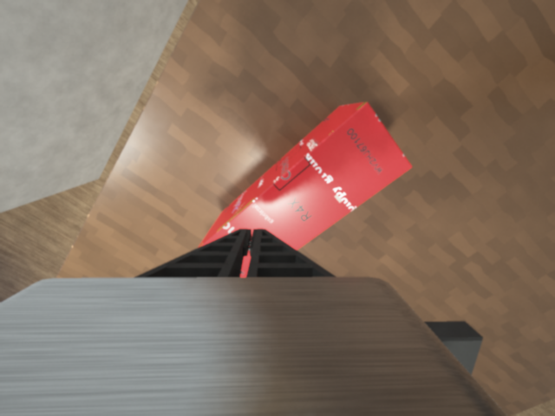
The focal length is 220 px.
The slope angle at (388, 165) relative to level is 0°.
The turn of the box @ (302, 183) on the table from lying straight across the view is 42°.
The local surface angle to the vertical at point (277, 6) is 90°.
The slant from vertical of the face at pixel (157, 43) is 0°.
